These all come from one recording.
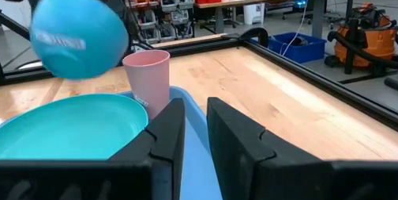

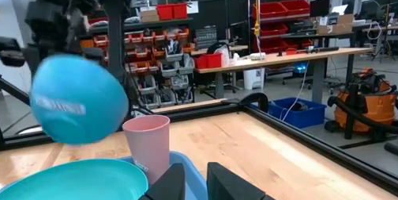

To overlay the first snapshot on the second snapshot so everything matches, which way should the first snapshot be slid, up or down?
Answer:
Down
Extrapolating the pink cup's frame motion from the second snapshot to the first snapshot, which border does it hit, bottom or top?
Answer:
Top
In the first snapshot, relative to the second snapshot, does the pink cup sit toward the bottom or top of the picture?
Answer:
Top
